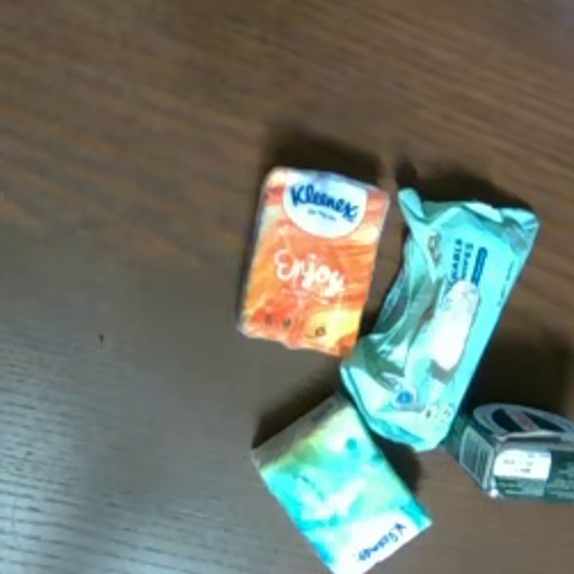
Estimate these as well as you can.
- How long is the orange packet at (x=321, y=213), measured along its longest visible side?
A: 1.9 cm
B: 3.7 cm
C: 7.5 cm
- C
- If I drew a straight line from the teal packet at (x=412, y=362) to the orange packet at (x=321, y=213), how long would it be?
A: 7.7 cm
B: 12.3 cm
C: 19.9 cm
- A
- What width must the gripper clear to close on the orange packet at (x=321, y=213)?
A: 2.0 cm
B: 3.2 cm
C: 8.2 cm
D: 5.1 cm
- D
